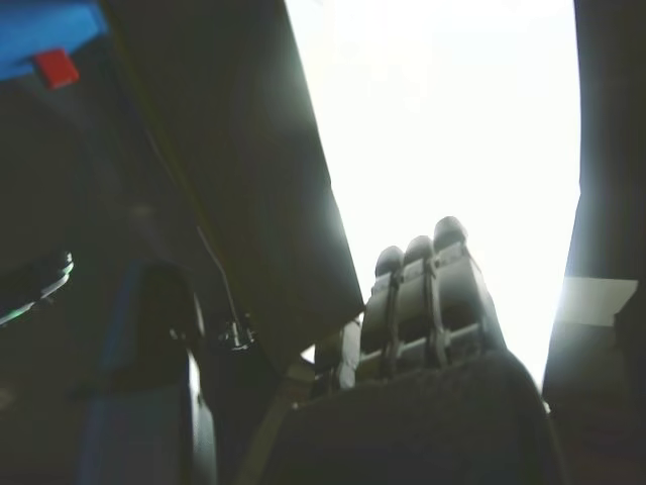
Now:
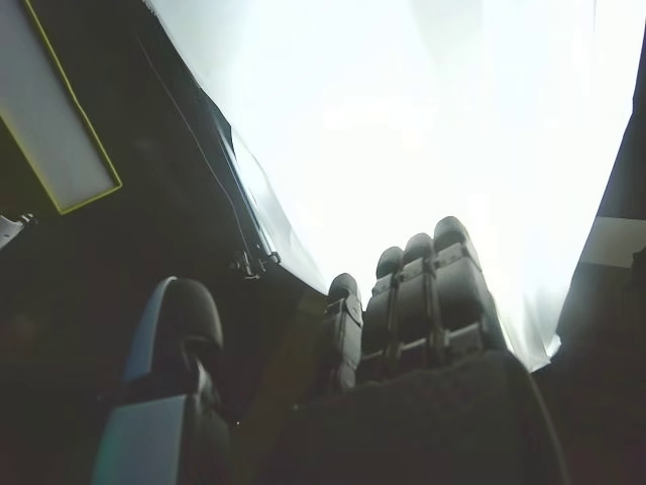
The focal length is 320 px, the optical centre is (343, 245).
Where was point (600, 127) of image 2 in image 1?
[552, 211]
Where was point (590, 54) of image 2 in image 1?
[535, 153]
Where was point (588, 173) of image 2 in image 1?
[549, 249]
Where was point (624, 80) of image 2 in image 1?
[567, 173]
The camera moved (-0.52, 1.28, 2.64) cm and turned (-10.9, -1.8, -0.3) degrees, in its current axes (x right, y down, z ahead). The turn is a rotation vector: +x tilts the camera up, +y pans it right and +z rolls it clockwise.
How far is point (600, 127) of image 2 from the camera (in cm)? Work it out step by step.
Same point in image 1: (552, 211)
Lens distortion: too large to triangulate
Depth by eye ~ 27.8 cm
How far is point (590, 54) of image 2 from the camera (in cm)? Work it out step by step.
Same point in image 1: (535, 153)
Lens distortion: too large to triangulate
Depth by eye ~ 24.1 cm
